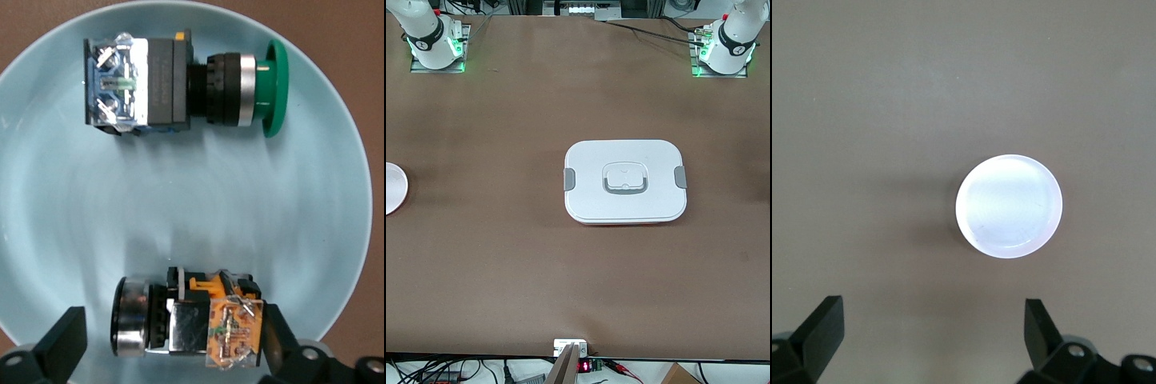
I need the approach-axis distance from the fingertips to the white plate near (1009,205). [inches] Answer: 15.3 inches
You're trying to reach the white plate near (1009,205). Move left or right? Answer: right
